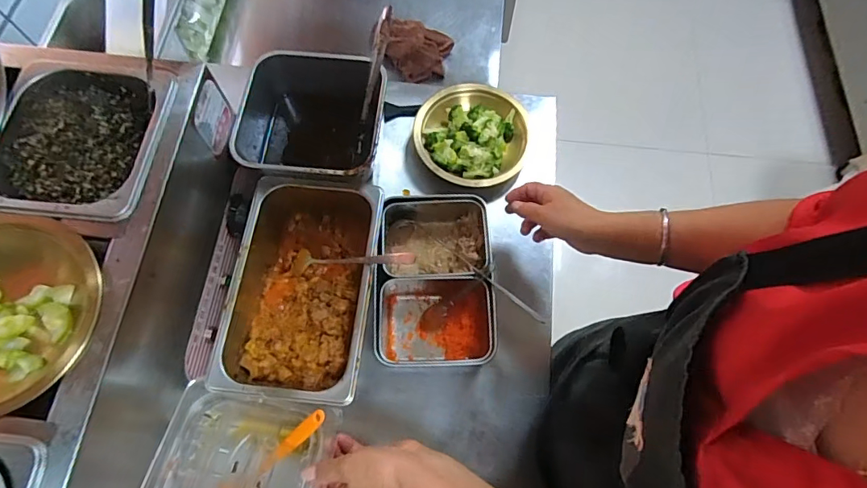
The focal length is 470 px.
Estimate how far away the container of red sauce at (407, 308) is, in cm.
60.3
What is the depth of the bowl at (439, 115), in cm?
72.4
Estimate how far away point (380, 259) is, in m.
0.564
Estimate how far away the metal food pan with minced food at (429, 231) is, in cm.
64.7
